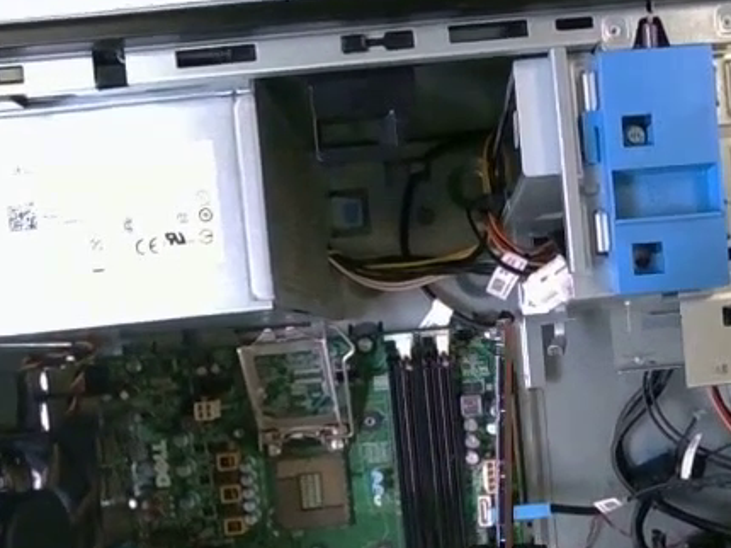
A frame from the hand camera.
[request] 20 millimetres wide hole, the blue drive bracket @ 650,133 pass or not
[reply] nope
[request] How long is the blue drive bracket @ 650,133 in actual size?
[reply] about 81 millimetres
